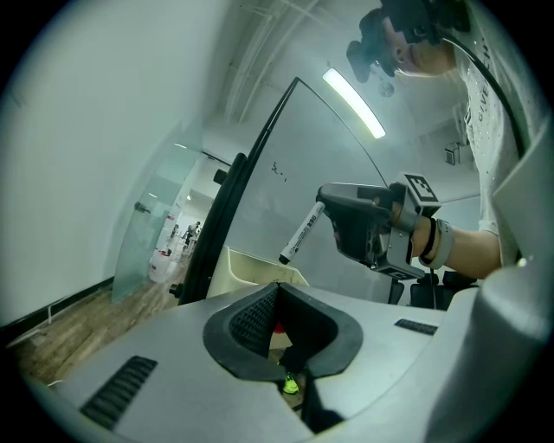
From where this photo was taken, how far away is the whiteboard at x=259, y=208?
=> ~25 cm
Give the range difference of the spot at x=247, y=138 relative to the spot at x=314, y=324.
=> ~239 cm
Tell me which of the spot at x=170, y=202 and the spot at x=357, y=111 is more distant from the lens.
=> the spot at x=170, y=202
From the camera, how far is the spot at x=184, y=179?
=> ~199 cm
